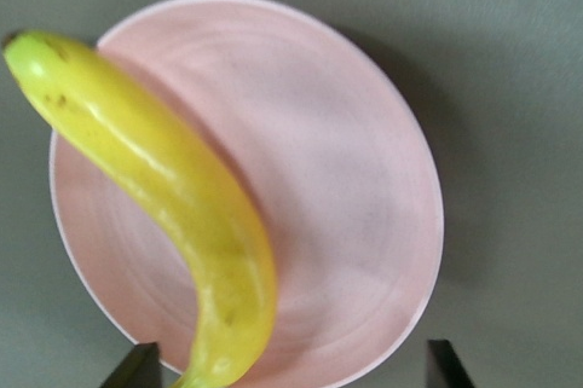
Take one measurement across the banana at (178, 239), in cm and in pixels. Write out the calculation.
Actual size ~ 16.8 cm
Endpoints: (92, 49), (240, 376)
Size in pixels = sqrt((240 - 92)**2 + (376 - 49)**2) = 359 px
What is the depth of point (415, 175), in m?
0.20
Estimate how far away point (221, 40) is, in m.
0.21
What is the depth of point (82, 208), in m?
0.25
